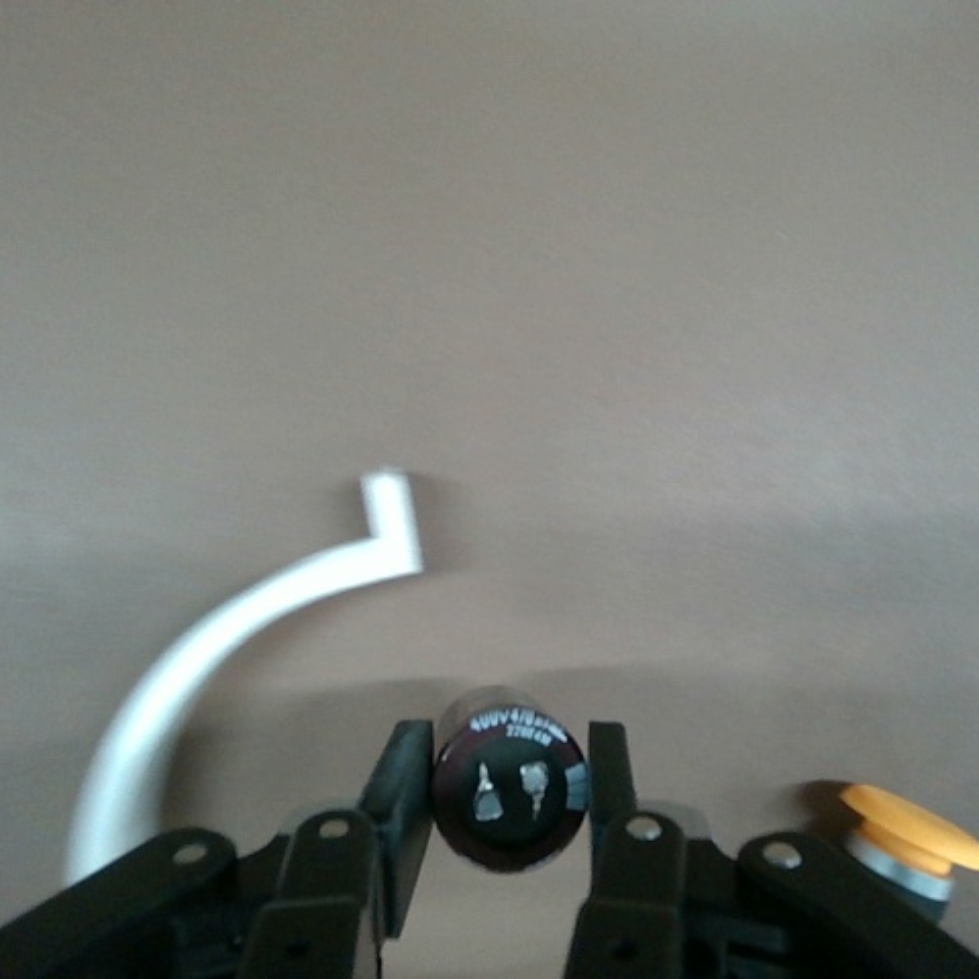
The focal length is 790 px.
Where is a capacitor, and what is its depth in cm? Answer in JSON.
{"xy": [506, 780], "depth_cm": 13.8}
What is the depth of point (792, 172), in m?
0.244
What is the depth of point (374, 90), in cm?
22.6
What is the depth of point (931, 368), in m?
0.247
